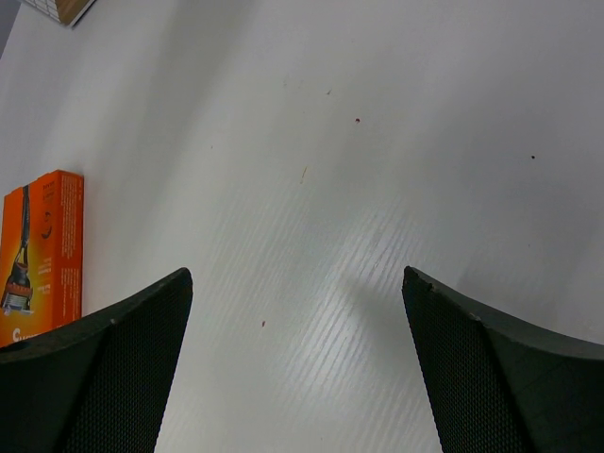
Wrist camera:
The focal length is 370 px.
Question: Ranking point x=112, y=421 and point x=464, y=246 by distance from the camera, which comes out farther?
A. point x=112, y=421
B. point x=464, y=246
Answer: B.

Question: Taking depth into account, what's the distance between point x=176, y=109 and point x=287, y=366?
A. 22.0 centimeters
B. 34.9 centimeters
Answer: A.

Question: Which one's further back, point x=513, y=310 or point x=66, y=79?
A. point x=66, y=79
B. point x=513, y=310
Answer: A.

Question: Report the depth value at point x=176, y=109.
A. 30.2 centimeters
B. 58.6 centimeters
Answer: A.

